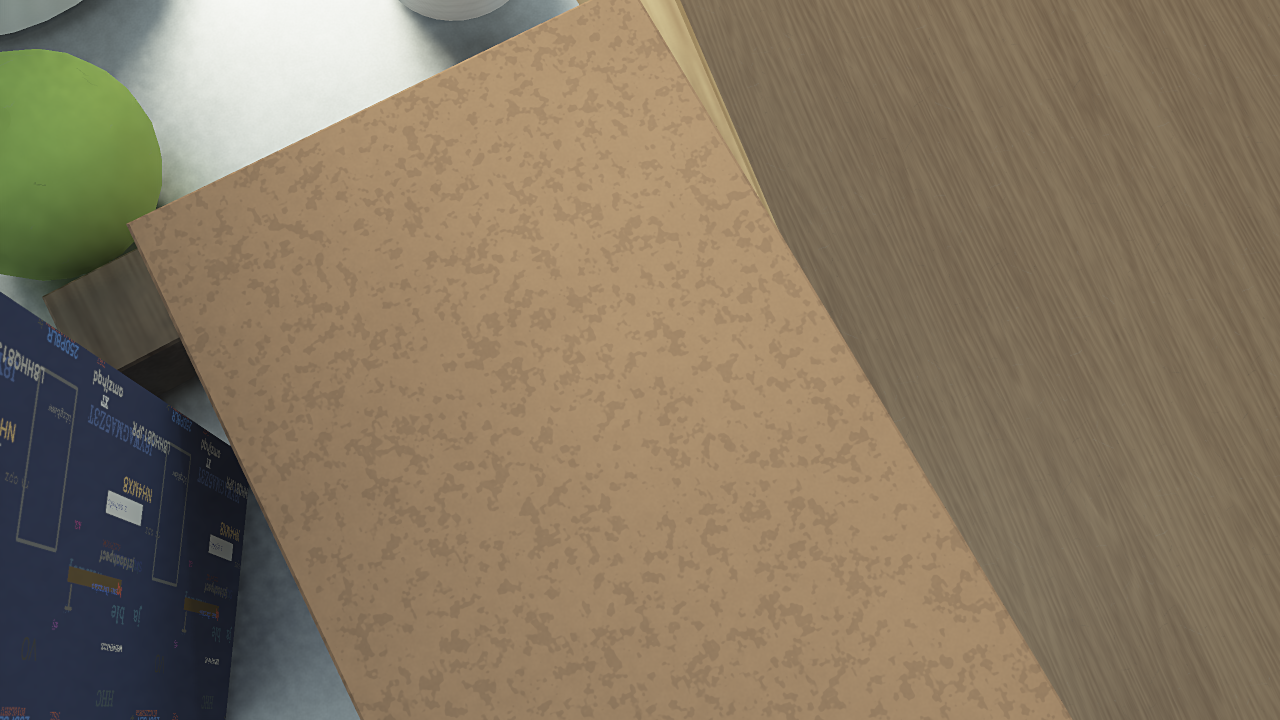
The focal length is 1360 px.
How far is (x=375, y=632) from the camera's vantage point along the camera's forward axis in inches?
11.90

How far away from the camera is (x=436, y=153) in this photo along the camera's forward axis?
1.087 ft

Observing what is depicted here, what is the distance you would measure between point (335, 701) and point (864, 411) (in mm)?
168

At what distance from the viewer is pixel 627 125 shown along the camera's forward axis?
333 mm

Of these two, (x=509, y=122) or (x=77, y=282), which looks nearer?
(x=509, y=122)

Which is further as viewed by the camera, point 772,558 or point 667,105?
point 667,105

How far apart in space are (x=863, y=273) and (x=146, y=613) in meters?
1.079

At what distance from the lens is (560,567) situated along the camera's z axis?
0.306 m

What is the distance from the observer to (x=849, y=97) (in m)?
1.374

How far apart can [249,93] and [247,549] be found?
140mm

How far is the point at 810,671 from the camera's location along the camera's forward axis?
30.0cm

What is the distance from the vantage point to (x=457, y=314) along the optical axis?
12.64 inches

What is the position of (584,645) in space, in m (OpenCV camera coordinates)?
(-0.012, 0.063, 0.302)

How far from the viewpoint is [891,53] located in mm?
1386

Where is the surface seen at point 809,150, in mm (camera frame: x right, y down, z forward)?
(169, -209, 1359)

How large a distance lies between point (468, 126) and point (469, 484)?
0.089m

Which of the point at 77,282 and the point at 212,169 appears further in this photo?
the point at 212,169
